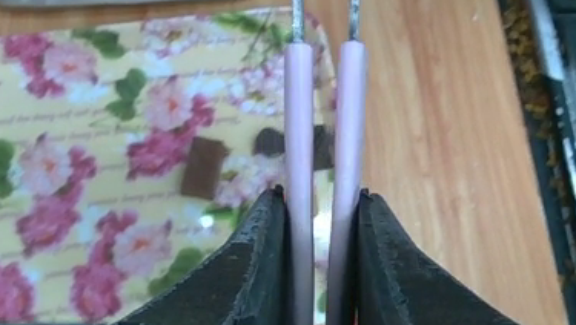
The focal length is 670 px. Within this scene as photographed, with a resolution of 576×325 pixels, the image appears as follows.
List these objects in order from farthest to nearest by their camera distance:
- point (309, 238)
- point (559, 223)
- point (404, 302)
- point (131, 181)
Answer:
point (559, 223) > point (131, 181) > point (309, 238) > point (404, 302)

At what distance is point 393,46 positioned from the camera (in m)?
0.451

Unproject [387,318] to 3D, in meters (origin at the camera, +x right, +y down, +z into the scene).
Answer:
(0.013, 0.019, 0.083)

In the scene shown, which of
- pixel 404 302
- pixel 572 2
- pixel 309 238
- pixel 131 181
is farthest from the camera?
pixel 572 2

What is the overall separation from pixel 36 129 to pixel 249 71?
0.443 ft

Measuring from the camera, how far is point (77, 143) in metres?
0.407

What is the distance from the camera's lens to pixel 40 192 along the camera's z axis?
1.299 feet

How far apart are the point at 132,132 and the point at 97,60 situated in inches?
2.20

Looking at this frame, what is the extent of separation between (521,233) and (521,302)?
0.043 metres

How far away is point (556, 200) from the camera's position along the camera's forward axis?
0.440m

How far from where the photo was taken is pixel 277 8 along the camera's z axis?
0.438 meters

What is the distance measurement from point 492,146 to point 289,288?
336 millimetres

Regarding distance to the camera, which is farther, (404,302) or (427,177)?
(427,177)

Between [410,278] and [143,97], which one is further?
[143,97]

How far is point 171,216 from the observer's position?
15.63 inches

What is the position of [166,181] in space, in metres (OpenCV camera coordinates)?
(-0.072, 0.011, 0.403)

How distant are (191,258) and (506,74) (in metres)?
0.245

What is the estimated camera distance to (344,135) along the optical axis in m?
0.132

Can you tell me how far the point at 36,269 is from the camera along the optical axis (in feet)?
1.255

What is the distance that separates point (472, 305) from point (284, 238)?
0.045 metres

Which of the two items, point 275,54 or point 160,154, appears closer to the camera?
point 160,154

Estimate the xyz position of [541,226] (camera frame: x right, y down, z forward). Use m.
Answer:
(0.162, 0.041, 0.416)

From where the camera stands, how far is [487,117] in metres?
0.439
